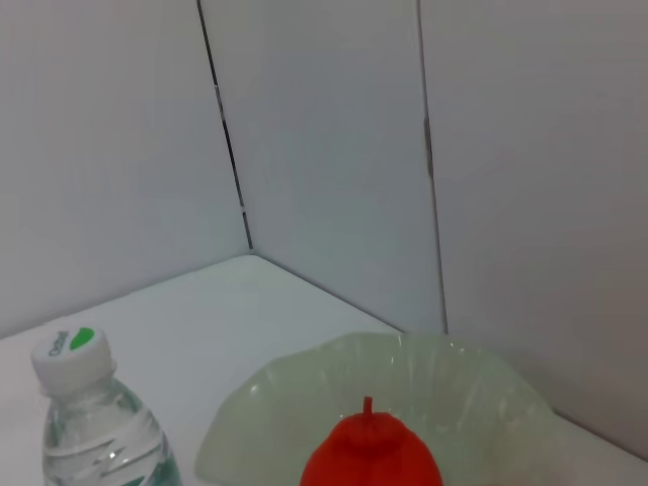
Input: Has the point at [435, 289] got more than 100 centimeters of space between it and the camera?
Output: No.
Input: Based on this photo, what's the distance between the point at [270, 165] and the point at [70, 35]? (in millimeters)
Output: Straight line: 257 millimeters.
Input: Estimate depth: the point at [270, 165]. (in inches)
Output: The camera is 28.2 inches from the point at [270, 165].
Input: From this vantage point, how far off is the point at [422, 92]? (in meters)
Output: Looks like 0.450 meters.
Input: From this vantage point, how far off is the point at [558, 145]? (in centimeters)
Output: It's about 36.5 centimeters away.
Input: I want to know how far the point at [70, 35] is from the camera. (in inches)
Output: It's 26.6 inches away.
